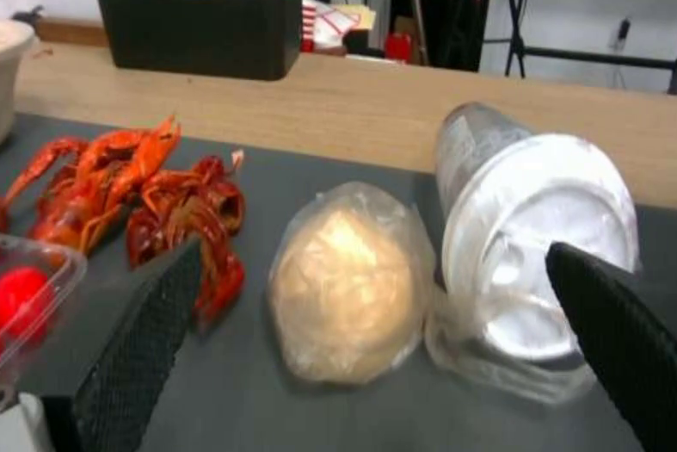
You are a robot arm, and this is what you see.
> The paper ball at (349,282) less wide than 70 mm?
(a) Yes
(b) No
b
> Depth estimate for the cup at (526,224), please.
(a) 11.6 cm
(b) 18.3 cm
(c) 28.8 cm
b
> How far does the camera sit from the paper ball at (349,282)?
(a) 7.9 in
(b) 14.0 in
a
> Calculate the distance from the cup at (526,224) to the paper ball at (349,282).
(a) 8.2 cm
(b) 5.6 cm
a
